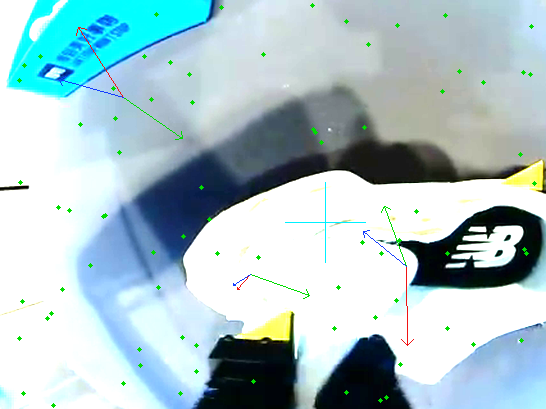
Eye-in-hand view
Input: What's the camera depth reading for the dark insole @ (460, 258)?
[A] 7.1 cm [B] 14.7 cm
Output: [B] 14.7 cm
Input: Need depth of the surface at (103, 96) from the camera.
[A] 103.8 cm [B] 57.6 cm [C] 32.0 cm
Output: [C] 32.0 cm
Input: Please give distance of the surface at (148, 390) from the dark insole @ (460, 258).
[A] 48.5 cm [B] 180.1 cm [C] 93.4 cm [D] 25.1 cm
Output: [A] 48.5 cm
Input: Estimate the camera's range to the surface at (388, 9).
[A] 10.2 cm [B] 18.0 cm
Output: [B] 18.0 cm
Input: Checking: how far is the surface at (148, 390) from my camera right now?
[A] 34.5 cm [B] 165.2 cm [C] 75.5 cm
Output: [A] 34.5 cm
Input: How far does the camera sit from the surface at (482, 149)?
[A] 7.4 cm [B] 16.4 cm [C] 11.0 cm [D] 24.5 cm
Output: [B] 16.4 cm
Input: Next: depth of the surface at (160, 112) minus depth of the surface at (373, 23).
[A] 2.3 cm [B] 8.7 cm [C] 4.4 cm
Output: [B] 8.7 cm
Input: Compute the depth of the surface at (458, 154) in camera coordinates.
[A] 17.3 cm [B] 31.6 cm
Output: [A] 17.3 cm
